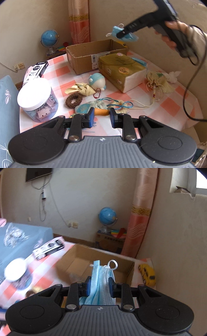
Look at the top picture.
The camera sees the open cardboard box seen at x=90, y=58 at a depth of 12.3 inches.
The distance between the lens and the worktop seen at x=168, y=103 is 9.4 inches.
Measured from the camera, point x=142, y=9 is 12.6 inches away.
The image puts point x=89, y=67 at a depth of 13.4 inches.
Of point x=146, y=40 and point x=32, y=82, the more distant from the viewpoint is point x=146, y=40.
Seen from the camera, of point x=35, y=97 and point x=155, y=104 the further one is point x=155, y=104.
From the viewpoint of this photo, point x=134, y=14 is 14.8 inches away.
